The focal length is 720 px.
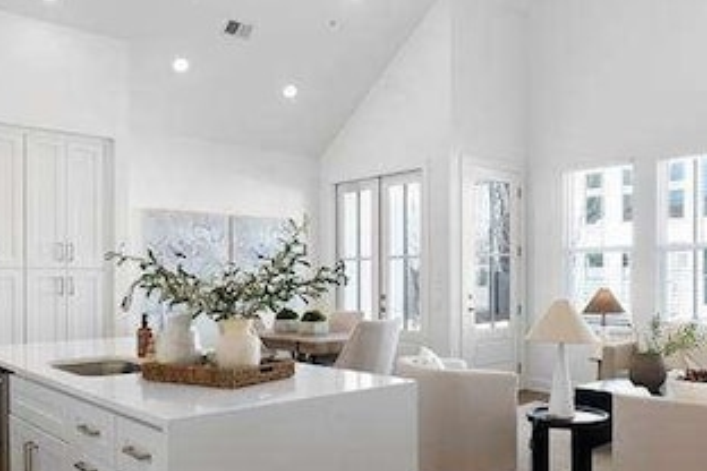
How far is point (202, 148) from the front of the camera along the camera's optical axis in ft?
25.4

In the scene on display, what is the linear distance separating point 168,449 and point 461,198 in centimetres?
544

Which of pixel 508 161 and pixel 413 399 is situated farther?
pixel 508 161

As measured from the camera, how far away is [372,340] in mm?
4941

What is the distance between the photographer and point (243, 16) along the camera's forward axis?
664cm

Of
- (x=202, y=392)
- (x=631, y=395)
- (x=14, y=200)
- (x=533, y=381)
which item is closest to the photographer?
(x=202, y=392)

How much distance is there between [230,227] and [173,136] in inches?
42.9

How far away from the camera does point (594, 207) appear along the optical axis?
7.30 m

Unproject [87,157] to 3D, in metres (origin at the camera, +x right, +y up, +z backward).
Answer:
(-2.20, 0.63, -6.27)

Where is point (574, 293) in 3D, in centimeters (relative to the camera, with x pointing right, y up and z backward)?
(232, -61, -739)

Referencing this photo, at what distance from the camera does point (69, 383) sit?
2680 mm

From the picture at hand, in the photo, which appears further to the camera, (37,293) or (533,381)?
(533,381)

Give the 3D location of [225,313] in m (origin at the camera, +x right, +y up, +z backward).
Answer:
(-0.46, -0.29, -2.65)

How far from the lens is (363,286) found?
826 cm

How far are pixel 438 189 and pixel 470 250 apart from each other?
689 mm

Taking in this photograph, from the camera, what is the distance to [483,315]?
7321mm

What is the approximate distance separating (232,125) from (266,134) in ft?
1.52

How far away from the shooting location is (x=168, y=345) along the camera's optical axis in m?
2.81

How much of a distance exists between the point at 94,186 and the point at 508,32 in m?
4.44

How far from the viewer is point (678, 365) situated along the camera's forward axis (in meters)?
5.72

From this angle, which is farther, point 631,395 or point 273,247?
point 273,247

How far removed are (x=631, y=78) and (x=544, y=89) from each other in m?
0.97

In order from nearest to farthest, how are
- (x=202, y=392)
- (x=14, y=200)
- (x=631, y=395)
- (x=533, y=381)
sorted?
(x=202, y=392)
(x=631, y=395)
(x=14, y=200)
(x=533, y=381)
